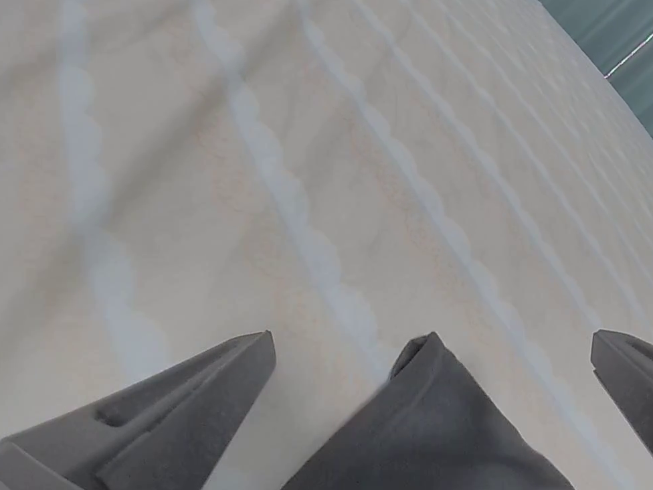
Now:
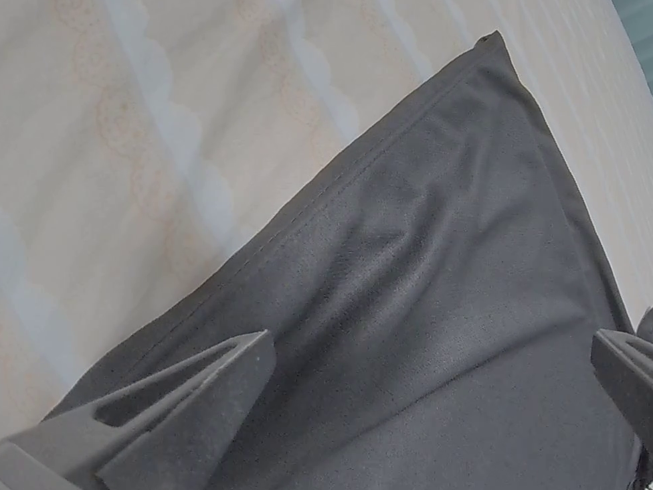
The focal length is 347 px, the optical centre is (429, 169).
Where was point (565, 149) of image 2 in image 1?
[605, 459]
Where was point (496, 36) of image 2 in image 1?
[447, 334]
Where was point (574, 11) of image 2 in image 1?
[605, 162]
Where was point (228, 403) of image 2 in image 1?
on the gripper
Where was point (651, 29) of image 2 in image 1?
out of view
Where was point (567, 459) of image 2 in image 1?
out of view
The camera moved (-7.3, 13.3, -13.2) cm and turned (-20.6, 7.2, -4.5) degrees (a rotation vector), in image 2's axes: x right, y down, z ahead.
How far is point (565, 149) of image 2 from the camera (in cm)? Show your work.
In image 1: (605, 459)
Lens distortion: too large to triangulate
Estimated depth ≈ 35.1 cm
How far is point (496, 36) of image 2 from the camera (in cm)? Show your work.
In image 1: (447, 334)
Lens distortion: too large to triangulate
Estimated depth ≈ 29.0 cm
